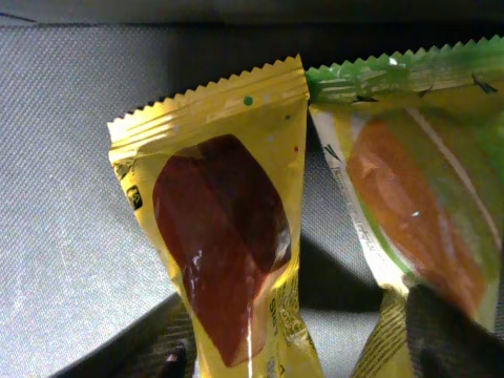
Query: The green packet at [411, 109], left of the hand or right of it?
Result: Right
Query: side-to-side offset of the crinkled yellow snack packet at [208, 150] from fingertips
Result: 0.9 inches left
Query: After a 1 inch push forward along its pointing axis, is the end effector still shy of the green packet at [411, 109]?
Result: No
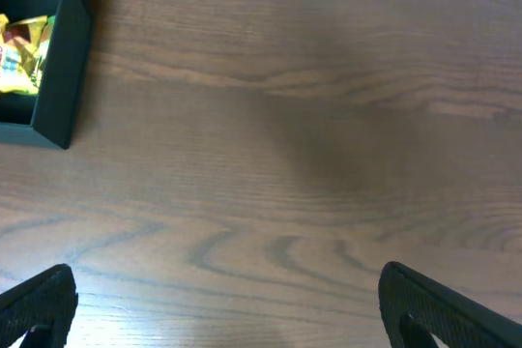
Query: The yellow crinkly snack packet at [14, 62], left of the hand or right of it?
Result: Left
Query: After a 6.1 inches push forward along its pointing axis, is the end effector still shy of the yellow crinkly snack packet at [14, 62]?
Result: Yes
